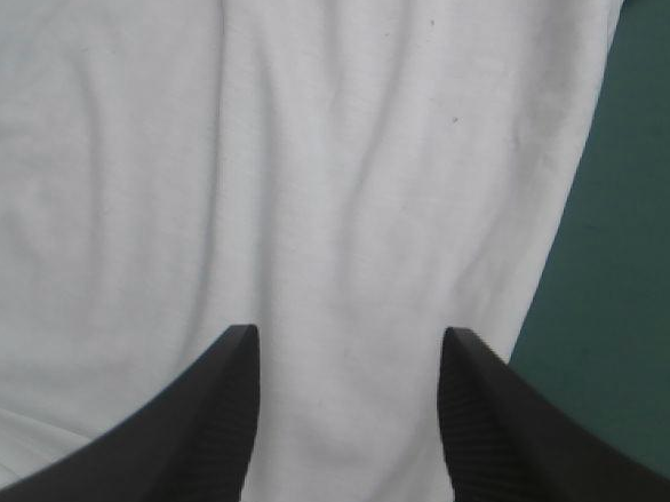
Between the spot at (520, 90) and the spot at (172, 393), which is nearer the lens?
the spot at (172, 393)
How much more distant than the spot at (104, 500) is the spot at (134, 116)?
The spot at (134, 116) is farther by 23 cm.
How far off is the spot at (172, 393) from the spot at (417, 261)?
Close to 17 cm.
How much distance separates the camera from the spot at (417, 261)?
Roughly 25 cm from the viewpoint.
